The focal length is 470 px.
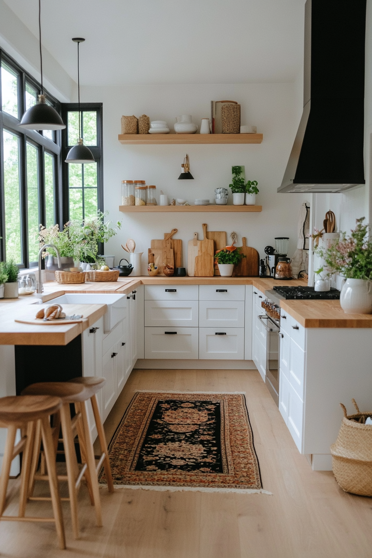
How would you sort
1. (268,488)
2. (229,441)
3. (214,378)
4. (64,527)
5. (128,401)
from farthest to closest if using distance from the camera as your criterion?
(214,378)
(128,401)
(229,441)
(268,488)
(64,527)

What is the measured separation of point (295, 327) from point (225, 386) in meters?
1.67

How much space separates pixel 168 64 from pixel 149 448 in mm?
3484

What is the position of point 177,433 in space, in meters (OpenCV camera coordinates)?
(-0.06, 1.04, 3.15)

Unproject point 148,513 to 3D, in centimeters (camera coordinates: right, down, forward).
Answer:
(-18, 111, 222)

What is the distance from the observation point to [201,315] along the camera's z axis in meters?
4.64

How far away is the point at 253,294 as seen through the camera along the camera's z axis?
181 inches

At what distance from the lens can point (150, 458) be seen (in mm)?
2785

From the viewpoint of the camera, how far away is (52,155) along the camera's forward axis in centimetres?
505

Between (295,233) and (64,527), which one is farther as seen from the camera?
(295,233)

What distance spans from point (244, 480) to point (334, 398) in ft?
2.16

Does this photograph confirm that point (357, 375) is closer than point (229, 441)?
Yes

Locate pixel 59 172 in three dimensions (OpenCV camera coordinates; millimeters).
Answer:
(-1405, -1188, 5223)

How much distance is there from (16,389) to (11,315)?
388 mm

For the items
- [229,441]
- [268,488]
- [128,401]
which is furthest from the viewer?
[128,401]

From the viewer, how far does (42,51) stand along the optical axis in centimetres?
420

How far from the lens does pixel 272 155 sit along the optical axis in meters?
5.16

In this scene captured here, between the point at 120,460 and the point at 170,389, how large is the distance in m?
1.38

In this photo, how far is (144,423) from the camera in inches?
130

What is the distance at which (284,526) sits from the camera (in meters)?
2.11

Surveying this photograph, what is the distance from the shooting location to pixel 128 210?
5027mm

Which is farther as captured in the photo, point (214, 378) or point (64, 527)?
point (214, 378)

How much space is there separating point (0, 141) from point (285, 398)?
279 cm
